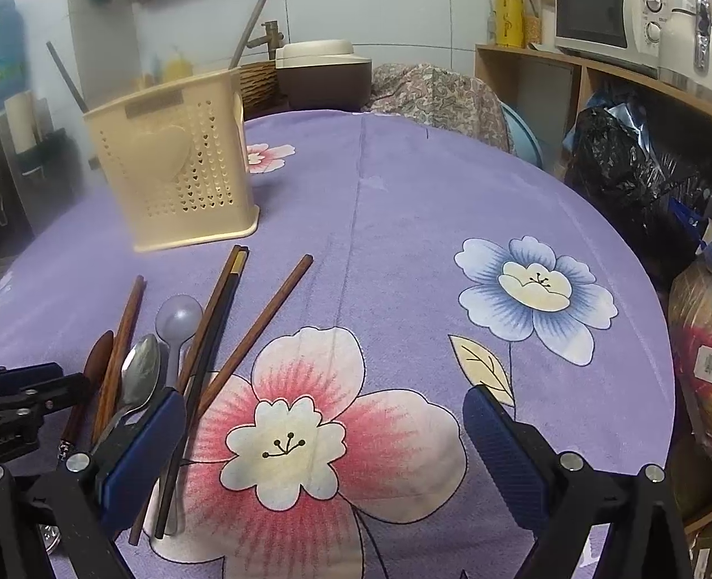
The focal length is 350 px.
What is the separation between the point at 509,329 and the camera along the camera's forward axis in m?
0.22

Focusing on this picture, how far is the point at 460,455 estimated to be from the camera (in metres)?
0.15

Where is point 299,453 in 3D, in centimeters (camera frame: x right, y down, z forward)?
(-2.7, 8.2, 15.9)

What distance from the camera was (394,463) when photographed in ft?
0.51

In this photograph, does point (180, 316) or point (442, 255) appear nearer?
point (180, 316)

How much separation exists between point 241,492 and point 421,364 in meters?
0.12

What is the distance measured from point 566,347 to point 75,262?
18.64 inches

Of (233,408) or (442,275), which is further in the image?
(442,275)

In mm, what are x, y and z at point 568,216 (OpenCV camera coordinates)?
(242, -80, 332)

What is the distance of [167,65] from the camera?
38.24 inches

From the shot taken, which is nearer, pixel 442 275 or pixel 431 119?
pixel 442 275

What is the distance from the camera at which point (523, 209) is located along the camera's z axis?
0.34 metres

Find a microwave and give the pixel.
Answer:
(600,17)

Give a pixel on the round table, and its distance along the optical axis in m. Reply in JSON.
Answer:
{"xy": [408, 197], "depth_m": 0.364}

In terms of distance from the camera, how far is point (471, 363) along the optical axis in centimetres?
20.0

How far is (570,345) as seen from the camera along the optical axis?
204mm

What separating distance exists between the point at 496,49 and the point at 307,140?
890 mm

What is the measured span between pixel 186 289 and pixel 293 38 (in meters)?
1.16

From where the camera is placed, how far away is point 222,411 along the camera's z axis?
6.91 inches
